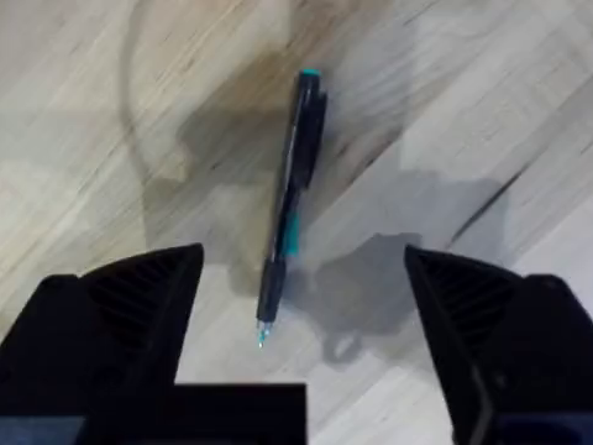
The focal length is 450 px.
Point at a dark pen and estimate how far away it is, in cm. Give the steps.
Pixel: (293, 197)
Opposite edges: (267, 335), (315, 70)
Apparent size = √((315 - 267)² + (335 - 70)²) = 269 px
Real size ≈ 14.1 cm
Depth = focal length · real size / apparent size = 450 · 14.1 / 269 = 23.6 cm
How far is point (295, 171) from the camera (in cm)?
21.9
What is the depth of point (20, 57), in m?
0.22
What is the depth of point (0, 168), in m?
0.23
